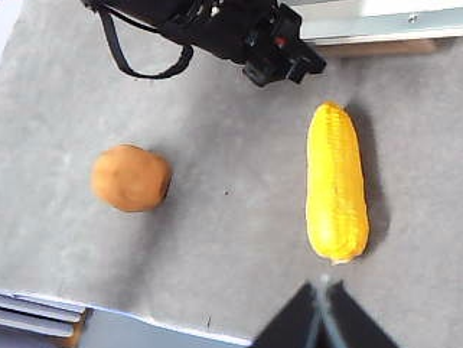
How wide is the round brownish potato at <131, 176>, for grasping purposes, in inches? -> Looks like 2.9 in.
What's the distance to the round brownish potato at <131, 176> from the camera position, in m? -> Roughly 0.607 m from the viewpoint.
